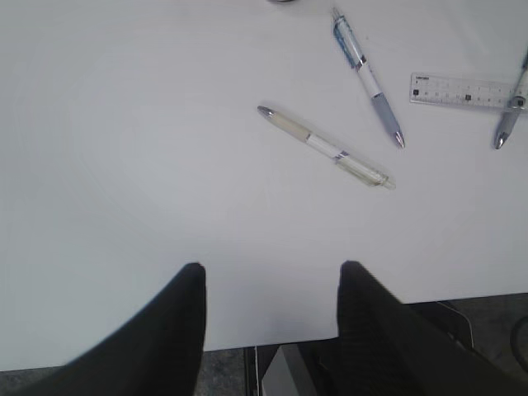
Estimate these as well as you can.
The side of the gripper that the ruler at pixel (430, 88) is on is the right.
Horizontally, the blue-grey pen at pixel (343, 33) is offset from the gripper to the right.
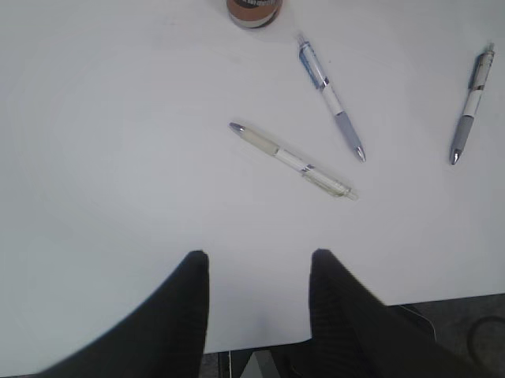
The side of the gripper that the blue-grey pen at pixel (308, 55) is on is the right.
